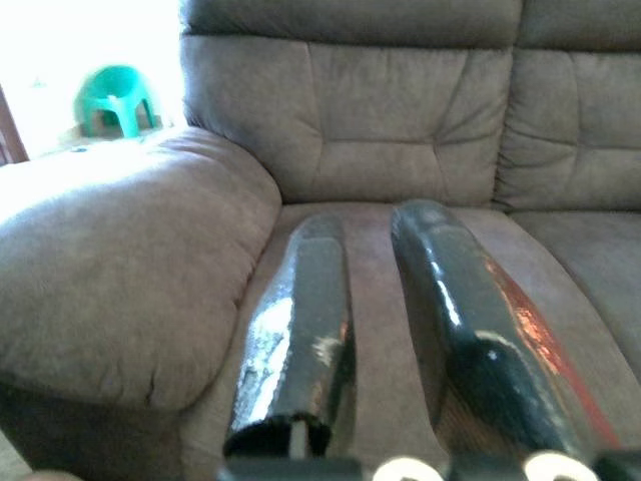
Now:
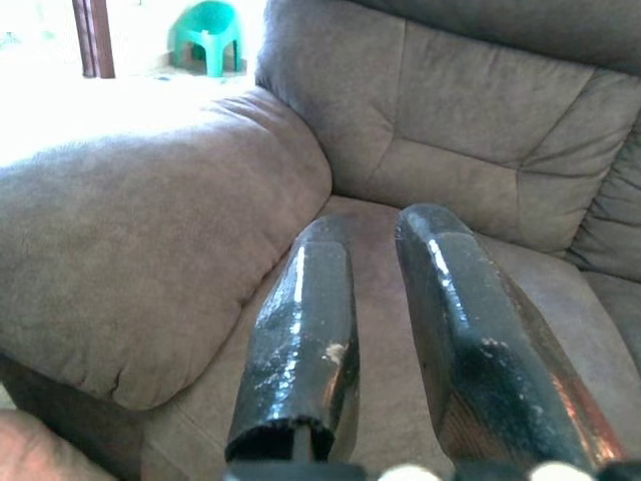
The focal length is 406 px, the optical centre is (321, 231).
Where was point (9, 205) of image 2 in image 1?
[14, 259]
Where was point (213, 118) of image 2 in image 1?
[164, 158]
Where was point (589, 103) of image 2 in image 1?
[472, 78]
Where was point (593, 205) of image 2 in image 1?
[500, 159]
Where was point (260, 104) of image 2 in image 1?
[199, 140]
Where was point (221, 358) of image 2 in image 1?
[233, 352]
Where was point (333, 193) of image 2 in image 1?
[284, 203]
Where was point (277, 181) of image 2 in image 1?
[235, 199]
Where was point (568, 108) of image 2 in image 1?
[457, 85]
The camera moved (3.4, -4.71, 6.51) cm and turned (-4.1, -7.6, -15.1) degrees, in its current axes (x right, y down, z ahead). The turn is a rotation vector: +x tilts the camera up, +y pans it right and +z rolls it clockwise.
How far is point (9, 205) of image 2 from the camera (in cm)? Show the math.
Match in image 1: (14, 259)
Lens distortion: small
Corrected for the turn = (14, 259) rotated by (4.1, 7.6, 15.1) degrees = (96, 161)
Parallax in x = 96 - 9 = 87 px
Pixels from centre = 96 - 321 = -225 px
Depth = (focal length * move right - pixels from centre * move ahead) / parallax = (406 * 3.4 - (-225) * 6.51) / 87 = (1380.4 - (-1464.75)) / 87 = 2845.15 / 87 = 32.7 cm
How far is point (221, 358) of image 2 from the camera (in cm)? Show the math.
Match in image 1: (233, 352)
Lens distortion: small
Corrected for the turn = (233, 352) rotated by (4.1, 7.6, 15.1) degrees = (265, 300)
Parallax in y = 300 - 358 = -58 px
Pixels from centre = 300 - 231 = 69 px
Depth = (focal length * move down - pixels from centre * move ahead) / parallax = (406 * (-4.71) - 69 * 6.51) / (-58) = (-1912.26 - 449.19) / (-58) = -2361.45 / (-58) = 40.7 cm
